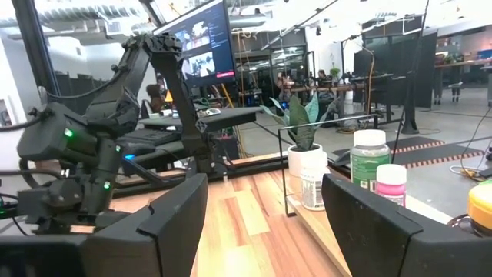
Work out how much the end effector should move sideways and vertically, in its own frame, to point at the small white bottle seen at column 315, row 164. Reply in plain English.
The gripper should go 4.1 inches to the right and 4.9 inches down.
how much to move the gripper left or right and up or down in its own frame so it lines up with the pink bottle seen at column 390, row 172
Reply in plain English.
The sideways and vertical offset from the gripper's axis to the pink bottle seen at column 390, row 172 is 7.7 inches to the right and 4.4 inches down.
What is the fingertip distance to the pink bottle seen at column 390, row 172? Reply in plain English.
It's 12.3 inches.
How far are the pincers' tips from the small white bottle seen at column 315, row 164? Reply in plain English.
My estimate: 12.4 inches.
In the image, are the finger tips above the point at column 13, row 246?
Yes.
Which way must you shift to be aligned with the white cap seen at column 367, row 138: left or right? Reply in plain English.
Right, that's it.
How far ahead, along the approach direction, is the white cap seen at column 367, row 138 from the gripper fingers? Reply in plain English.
11.6 inches ahead.
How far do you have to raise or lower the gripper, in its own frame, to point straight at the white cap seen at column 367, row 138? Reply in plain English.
The TCP, moving up or down in the tool frame to center on the white cap seen at column 367, row 138, needs to go 3.5 inches down.
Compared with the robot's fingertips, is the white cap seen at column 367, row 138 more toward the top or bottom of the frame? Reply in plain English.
The white cap seen at column 367, row 138 is nearer the top of the frame than the robot's fingertips.
